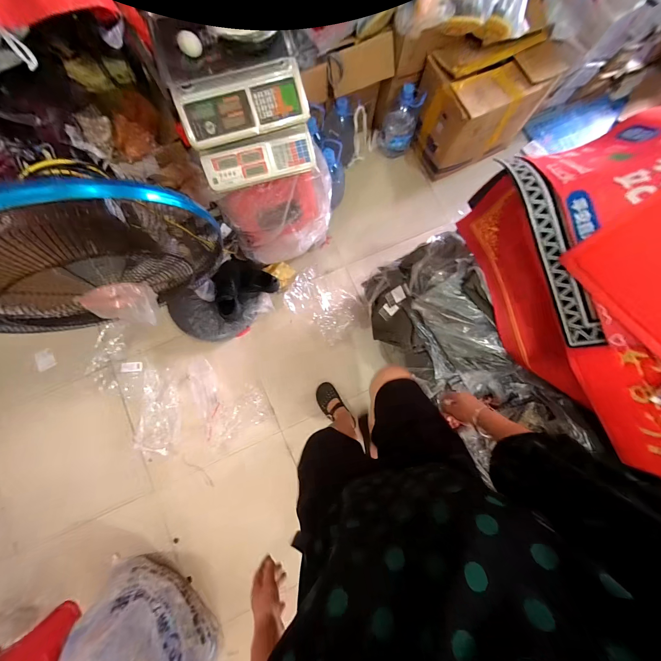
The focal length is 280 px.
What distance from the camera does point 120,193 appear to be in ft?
1.651

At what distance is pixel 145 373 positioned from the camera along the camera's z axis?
1.251m

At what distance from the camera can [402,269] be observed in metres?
1.017

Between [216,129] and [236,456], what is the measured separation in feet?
3.909

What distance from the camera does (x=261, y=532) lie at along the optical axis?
1.176 metres

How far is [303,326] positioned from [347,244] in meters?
0.474

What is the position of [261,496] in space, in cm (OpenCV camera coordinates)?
(-29.8, 71.3, 121.5)

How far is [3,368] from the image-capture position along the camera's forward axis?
1.294m

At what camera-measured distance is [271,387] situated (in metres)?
1.319

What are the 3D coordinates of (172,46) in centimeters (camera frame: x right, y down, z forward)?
(-38.9, -70.0, 69.7)

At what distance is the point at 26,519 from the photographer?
4.116 ft

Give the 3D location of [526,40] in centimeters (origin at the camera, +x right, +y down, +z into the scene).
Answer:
(73.8, -109.4, 106.9)

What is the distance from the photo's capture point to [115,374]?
4.234ft

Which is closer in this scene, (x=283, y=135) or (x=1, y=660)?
(x=283, y=135)

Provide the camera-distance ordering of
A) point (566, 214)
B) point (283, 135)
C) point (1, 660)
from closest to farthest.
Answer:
1. point (566, 214)
2. point (283, 135)
3. point (1, 660)

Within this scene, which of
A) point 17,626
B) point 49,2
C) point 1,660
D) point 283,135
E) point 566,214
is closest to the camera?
point 49,2

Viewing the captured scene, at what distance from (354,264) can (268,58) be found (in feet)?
2.880

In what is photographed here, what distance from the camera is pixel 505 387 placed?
3.215 ft

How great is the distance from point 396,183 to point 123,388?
170.4 centimetres

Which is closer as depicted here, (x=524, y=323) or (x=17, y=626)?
(x=524, y=323)

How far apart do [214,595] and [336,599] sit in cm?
136.6

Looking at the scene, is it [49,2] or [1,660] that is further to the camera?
[1,660]

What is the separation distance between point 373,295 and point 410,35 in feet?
3.064
